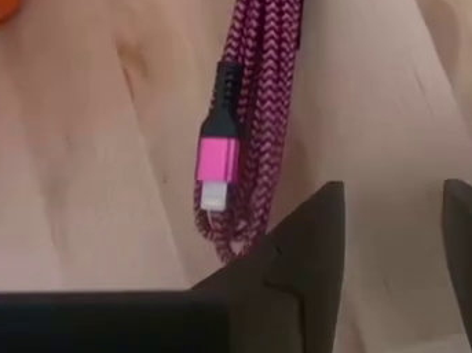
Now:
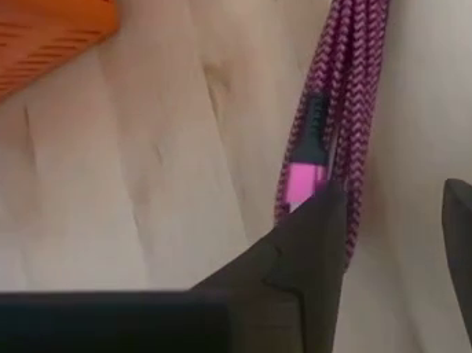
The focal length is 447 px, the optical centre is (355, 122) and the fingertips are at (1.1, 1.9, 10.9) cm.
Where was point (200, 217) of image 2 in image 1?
[119, 210]
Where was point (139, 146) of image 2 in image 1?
[49, 138]
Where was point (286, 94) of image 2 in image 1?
[207, 74]
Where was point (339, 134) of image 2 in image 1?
[255, 106]
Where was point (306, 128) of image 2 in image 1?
[218, 99]
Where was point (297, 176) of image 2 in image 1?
[209, 151]
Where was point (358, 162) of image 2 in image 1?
[278, 137]
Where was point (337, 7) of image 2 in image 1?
out of view
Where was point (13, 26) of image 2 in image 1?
out of view
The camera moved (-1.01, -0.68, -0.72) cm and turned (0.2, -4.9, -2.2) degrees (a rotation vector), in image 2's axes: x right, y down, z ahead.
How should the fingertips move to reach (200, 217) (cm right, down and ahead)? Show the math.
Same point in image 1: (119, 210)
Lens distortion: small
Without the rotation = (119, 210) rotated by (-0.2, 4.9, 2.2) degrees = (163, 200)
Parallax in x = 163 - 200 = -37 px
Pixels from centre = 163 - 355 = -192 px
Depth = (focal length * move right - pixels from centre * move ahead) / parallax = (447 * (-1.01) - (-192) * (-0.72)) / (-37) = (-451.47 - 138.24) / (-37) = -589.71 / (-37) = 15.9 cm
Right of the camera = (x - centre x) * depth / focal length = (200 - 355) * 15.9 / 447 = -5.5 cm
Down from the camera = (y - centre y) * depth / focal length = (217 - 122) * 15.9 / 447 = 3.4 cm
Offset = (right, down, depth) - fingertips = (-5.5, 3.4, 15.9) - (1.1, 1.9, 10.9) = (-6.6, 1.5, 5.0) cm
Would the fingertips close on that exact spot? no
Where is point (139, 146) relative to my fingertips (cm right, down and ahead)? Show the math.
Same point in image 1: (49, 138)
Lens distortion: small
Without the rotation = (49, 138) rotated by (-0.2, 4.9, 2.2) degrees = (102, 128)
Parallax in x = 102 - 139 = -37 px
Pixels from centre = 102 - 355 = -253 px
Depth = (focal length * move right - pixels from centre * move ahead) / parallax = (447 * (-1.01) - (-253) * (-0.72)) / (-37) = (-451.47 - 182.16) / (-37) = -633.63 / (-37) = 17.1 cm
Right of the camera = (x - centre x) * depth / focal length = (139 - 355) * 17.1 / 447 = -8.3 cm
Down from the camera = (y - centre y) * depth / focal length = (146 - 122) * 17.1 / 447 = 0.9 cm
Offset = (right, down, depth) - fingertips = (-8.3, 0.9, 17.1) - (1.1, 1.9, 10.9) = (-9.4, -1.0, 6.2) cm
Would the fingertips close on that exact spot? no
